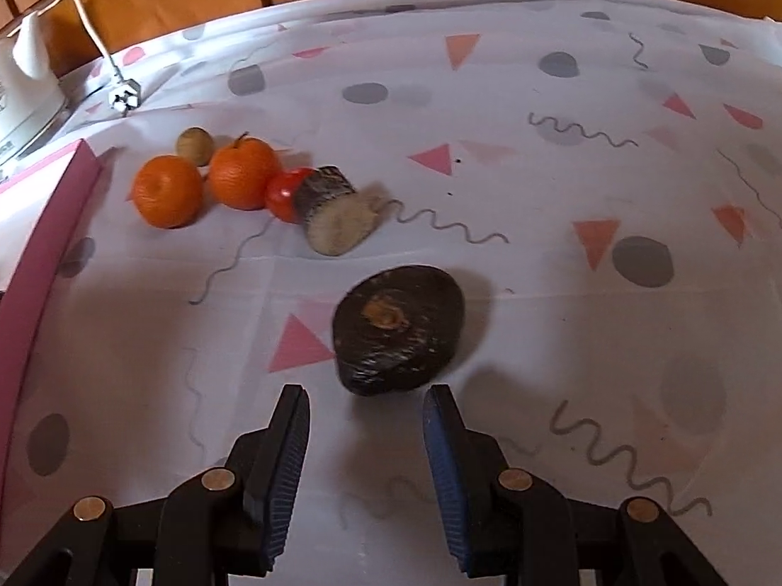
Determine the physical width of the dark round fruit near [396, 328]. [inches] 1.7 in
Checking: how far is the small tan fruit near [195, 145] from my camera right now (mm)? 252 mm
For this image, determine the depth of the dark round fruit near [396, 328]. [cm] 13.9 cm
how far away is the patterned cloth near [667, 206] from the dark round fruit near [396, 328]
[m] 0.158 m
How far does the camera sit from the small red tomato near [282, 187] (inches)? 8.0 in
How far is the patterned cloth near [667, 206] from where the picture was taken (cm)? 18.0 cm
